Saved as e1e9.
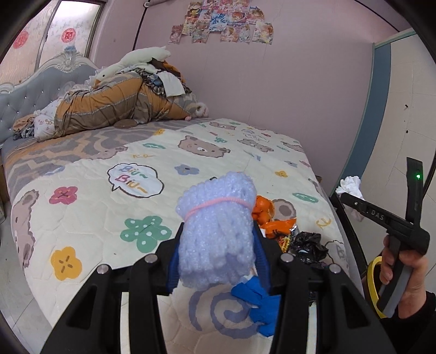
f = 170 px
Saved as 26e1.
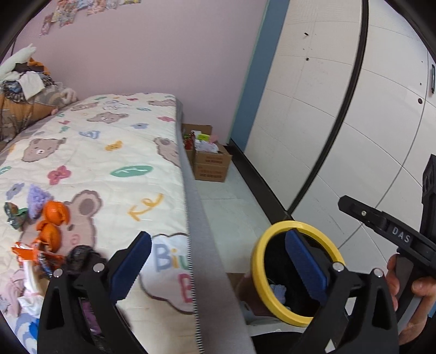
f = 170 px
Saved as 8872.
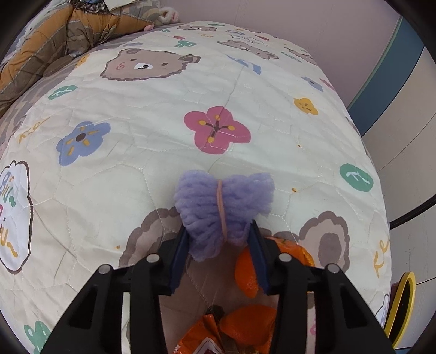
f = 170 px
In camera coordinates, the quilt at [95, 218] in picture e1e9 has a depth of 25 cm.
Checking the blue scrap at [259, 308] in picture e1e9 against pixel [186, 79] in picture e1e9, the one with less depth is the blue scrap at [259, 308] in picture e1e9.
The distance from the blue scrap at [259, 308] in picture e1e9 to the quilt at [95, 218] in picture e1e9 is 32 cm.
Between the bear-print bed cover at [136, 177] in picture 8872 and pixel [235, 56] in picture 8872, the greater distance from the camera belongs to pixel [235, 56] in picture 8872.
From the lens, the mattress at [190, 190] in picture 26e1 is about 41 cm away.
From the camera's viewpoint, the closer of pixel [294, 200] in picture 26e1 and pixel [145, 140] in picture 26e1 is pixel [145, 140] in picture 26e1.
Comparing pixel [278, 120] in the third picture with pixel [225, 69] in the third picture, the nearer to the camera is pixel [278, 120] in the third picture.
